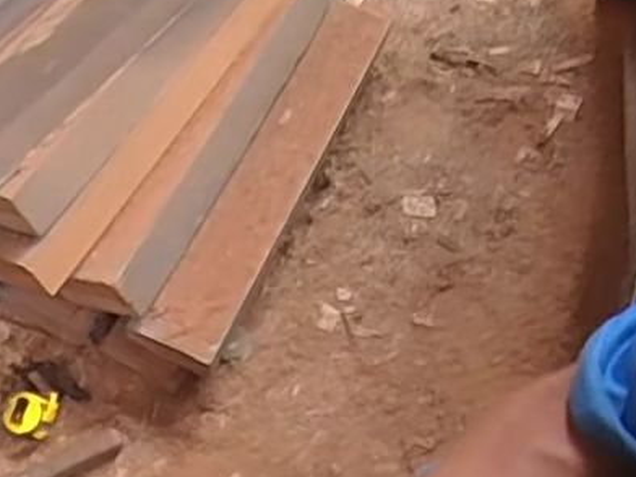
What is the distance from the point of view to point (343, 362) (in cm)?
141.0

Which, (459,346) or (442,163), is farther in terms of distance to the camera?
(442,163)

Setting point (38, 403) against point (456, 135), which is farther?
point (456, 135)

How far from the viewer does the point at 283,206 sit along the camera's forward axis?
4.505ft

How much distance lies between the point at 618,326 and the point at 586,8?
141.0cm

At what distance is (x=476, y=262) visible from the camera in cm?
150.5

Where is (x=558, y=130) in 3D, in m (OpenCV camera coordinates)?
(0.406, -0.184, 1.626)

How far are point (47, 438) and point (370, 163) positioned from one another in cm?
66.0

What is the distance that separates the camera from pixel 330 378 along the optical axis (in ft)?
4.570

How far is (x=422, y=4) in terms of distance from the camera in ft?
5.721

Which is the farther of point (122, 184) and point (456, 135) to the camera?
point (456, 135)

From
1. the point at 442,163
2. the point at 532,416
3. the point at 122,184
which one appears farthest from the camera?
the point at 442,163

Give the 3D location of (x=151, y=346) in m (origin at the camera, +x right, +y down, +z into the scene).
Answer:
(-0.223, 0.143, 1.268)

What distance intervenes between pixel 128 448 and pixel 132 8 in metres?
0.580

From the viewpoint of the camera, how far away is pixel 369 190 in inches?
60.46

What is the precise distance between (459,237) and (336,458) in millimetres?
409

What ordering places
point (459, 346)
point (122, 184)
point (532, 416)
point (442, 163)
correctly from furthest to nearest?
1. point (442, 163)
2. point (459, 346)
3. point (122, 184)
4. point (532, 416)

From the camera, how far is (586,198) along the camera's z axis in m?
1.555

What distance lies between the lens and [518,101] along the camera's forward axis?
5.432 ft

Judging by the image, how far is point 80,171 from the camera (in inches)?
47.51

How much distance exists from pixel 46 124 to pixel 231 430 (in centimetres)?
48.8

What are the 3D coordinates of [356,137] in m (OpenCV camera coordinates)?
(0.063, -0.171, 1.591)

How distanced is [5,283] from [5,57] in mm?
382
